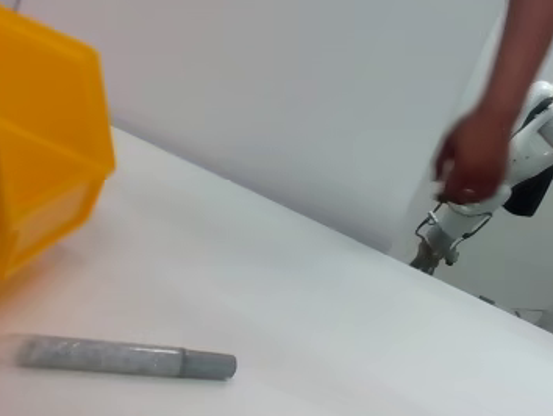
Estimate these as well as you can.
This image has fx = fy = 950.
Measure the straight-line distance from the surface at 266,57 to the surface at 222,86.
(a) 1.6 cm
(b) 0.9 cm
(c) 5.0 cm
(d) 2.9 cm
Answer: (c) 5.0 cm
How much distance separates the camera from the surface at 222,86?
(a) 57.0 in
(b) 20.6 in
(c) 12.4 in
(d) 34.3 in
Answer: (d) 34.3 in
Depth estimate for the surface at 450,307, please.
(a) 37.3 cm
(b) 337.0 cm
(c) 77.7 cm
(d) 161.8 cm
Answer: (c) 77.7 cm
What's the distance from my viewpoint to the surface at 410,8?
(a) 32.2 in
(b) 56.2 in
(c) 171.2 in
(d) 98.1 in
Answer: (a) 32.2 in
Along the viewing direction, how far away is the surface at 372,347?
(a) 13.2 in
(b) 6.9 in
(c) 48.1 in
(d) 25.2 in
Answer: (d) 25.2 in
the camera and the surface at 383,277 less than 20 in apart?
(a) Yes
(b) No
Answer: (b) No
